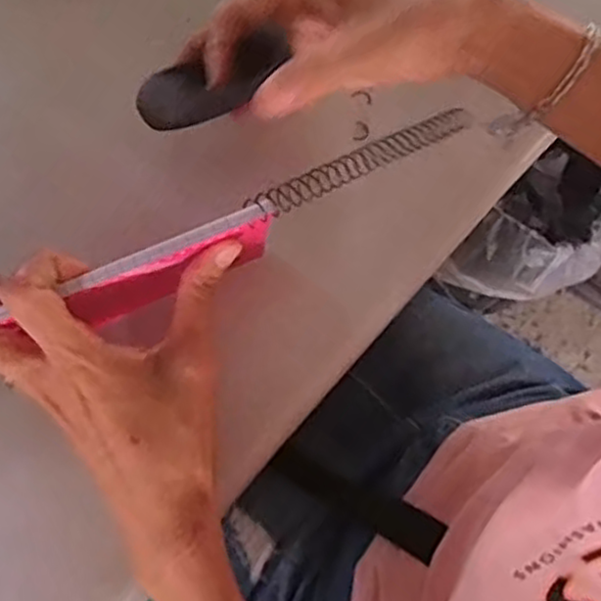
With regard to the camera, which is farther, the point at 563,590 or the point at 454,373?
the point at 454,373

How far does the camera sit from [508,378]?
0.560 m

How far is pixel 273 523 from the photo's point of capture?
1.790ft

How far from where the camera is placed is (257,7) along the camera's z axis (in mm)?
331

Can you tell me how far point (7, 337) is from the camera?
298mm

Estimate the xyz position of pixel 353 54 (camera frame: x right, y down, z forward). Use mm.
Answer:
(25, -115, 326)

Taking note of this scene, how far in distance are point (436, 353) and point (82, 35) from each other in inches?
14.03

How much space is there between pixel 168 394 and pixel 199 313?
38 mm

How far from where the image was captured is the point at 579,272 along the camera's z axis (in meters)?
0.923

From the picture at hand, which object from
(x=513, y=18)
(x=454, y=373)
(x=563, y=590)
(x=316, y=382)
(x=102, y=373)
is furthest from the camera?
(x=454, y=373)

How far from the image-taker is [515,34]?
1.140 feet

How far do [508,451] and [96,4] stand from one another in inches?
13.92

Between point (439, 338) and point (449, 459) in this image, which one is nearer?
point (449, 459)

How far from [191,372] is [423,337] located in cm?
31.3

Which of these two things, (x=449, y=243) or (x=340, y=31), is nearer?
(x=340, y=31)

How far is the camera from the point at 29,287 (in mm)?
281

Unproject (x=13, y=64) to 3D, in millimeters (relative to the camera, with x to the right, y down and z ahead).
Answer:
(-177, -146, 408)

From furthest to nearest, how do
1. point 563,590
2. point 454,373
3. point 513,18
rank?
point 454,373 > point 513,18 > point 563,590

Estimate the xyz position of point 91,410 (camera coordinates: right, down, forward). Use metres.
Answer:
(-0.089, 0.046, 0.303)

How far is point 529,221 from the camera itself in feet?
3.425

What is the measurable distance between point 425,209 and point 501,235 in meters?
0.529

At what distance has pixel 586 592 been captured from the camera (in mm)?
257

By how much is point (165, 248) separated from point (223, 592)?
0.144 m
